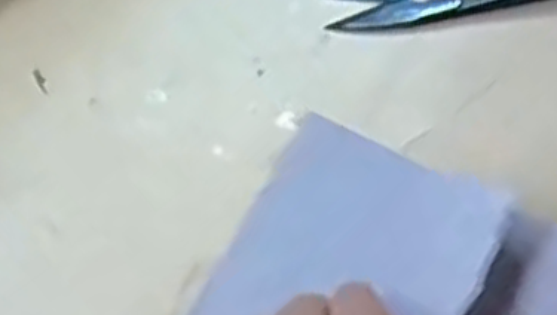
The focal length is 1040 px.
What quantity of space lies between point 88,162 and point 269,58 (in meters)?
0.074

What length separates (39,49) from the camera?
0.395 meters

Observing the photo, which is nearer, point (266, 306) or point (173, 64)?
point (266, 306)

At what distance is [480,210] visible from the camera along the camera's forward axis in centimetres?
33.7

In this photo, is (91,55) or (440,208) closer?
(440,208)

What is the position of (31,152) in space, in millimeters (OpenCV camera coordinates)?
(-86, -2, 378)

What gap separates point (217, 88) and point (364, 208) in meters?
0.071

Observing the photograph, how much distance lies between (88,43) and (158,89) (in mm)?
33

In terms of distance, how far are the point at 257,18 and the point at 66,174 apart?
90 millimetres

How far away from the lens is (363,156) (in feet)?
1.205

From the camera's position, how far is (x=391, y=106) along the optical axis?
37.3cm

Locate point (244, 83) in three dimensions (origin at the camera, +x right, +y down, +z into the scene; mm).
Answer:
(-12, -27, 383)

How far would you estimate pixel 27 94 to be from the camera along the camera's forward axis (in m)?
0.388

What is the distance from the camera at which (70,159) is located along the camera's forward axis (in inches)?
14.82

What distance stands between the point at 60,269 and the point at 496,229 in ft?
0.480

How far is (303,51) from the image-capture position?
38.6 centimetres

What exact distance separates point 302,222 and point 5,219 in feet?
0.332

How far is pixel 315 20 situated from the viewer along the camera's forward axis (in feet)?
1.283

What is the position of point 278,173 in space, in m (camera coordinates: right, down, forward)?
(0.000, 0.005, 0.370)

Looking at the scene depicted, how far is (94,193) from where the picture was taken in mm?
370
